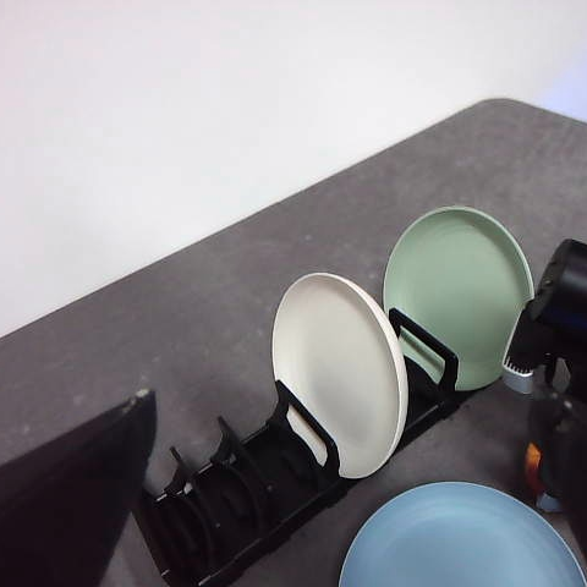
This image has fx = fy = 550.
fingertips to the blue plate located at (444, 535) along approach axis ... 283 millimeters.
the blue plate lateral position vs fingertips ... 89 millimeters to the right.
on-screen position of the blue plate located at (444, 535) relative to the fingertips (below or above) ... Below.
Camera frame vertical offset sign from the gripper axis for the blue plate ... Down.
